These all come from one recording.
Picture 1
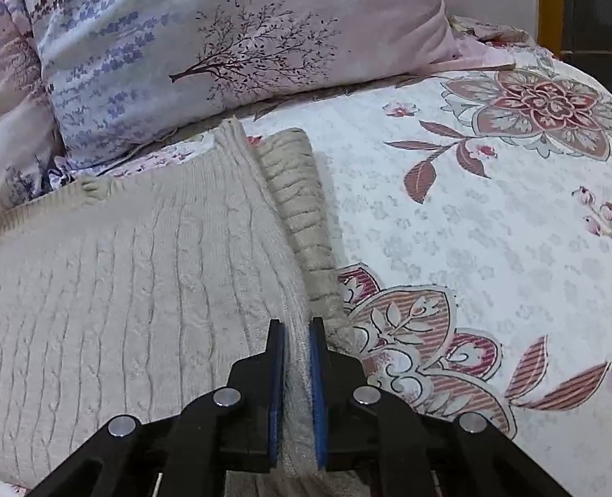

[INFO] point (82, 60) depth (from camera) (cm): 22.2
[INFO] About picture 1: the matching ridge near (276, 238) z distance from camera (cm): 15.9
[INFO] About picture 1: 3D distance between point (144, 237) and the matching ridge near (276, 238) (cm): 8.8
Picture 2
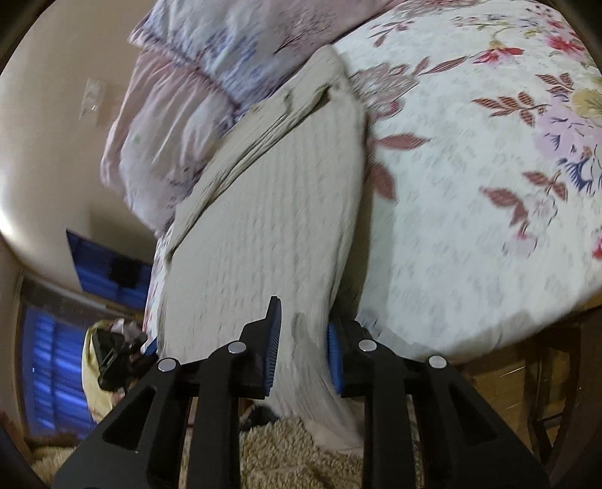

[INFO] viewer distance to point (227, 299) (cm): 22.1
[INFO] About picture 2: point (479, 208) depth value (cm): 9.0
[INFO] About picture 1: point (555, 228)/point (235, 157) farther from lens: point (235, 157)
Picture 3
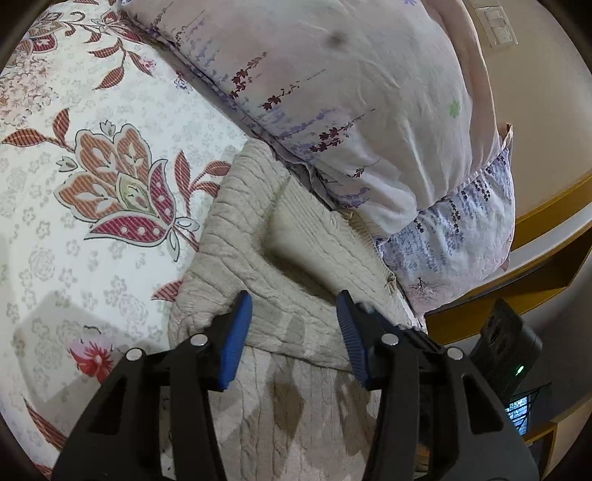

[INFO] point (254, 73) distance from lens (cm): 15.9
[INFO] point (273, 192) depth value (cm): 19.0
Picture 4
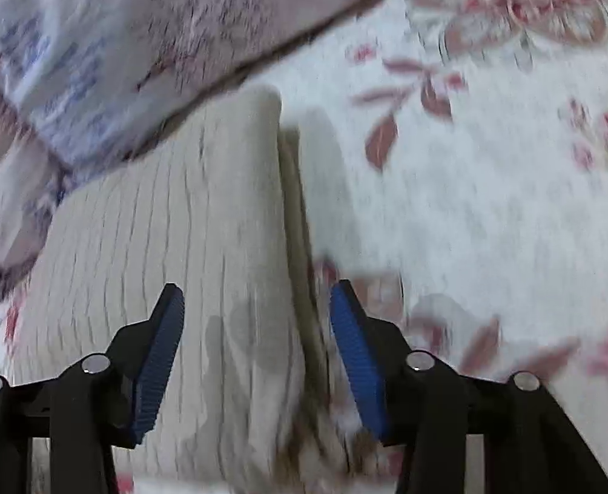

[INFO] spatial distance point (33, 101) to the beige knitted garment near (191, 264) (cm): 25.7
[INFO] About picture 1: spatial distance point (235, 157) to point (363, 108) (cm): 11.7
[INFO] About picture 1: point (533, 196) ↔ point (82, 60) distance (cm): 36.5
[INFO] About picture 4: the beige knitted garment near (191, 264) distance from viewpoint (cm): 18.6
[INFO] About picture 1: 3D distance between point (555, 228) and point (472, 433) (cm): 14.5
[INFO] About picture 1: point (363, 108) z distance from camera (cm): 26.2
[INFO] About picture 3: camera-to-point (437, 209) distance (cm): 37.9
